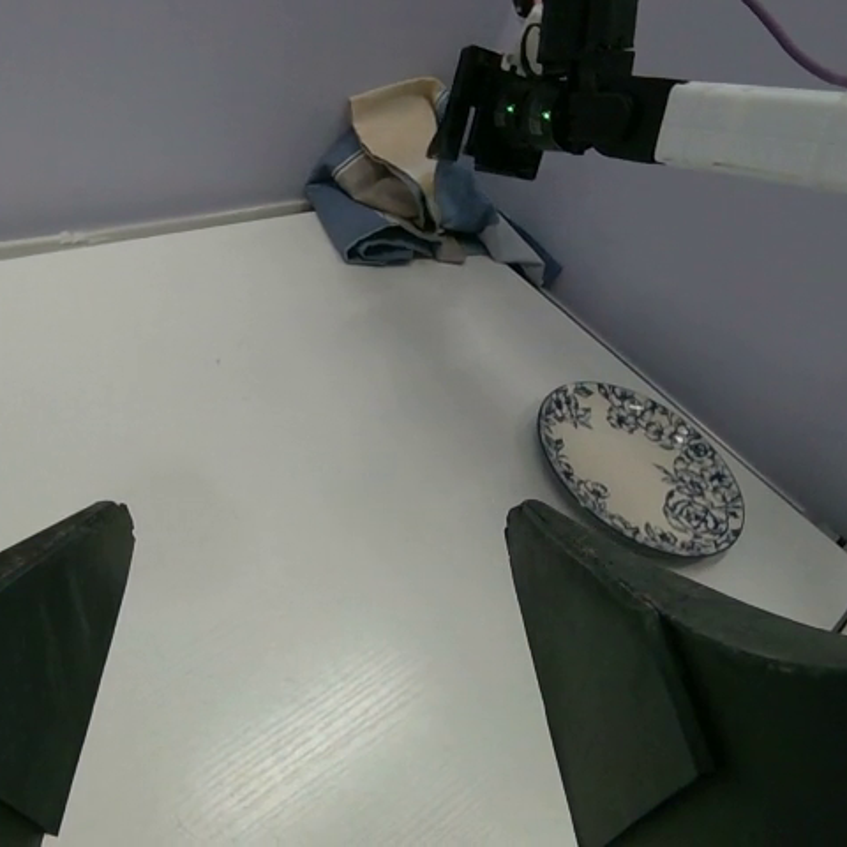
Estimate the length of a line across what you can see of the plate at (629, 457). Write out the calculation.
Actual span ≈ 21.5 cm
Edge pixels: (543, 403), (738, 533)
Span in the image = √((738 − 543)² + (533 − 403)²) = 234 px
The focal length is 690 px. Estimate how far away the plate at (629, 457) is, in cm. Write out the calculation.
Depth = focal length × actual span / span in the image = 690 × 21.5 / 234 = 63.4 cm
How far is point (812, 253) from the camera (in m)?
0.688
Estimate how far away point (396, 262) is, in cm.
82.0
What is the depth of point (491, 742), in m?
0.451
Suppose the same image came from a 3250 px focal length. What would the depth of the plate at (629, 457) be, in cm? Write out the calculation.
Depth = focal length × actual span / span in the image = 3250 × 21.5 / 234 = 298.6 cm
